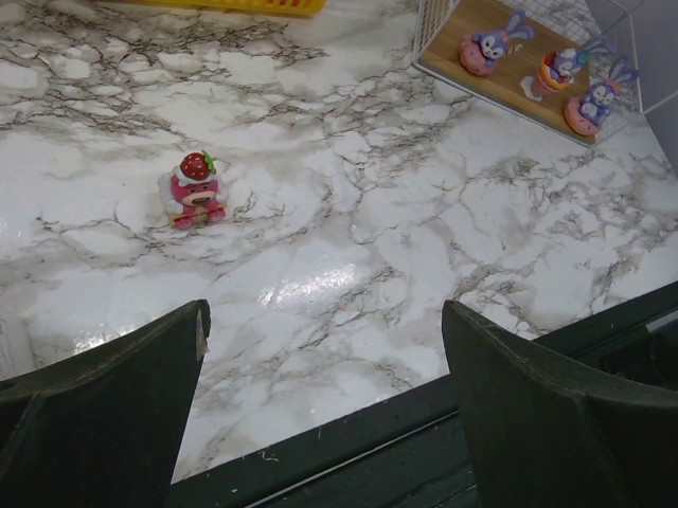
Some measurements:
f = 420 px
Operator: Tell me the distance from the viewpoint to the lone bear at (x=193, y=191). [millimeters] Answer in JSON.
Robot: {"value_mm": 322}
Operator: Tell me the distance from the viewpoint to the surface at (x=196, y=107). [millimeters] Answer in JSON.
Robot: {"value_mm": 398}
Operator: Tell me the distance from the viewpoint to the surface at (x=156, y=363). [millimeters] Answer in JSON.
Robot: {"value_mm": 109}
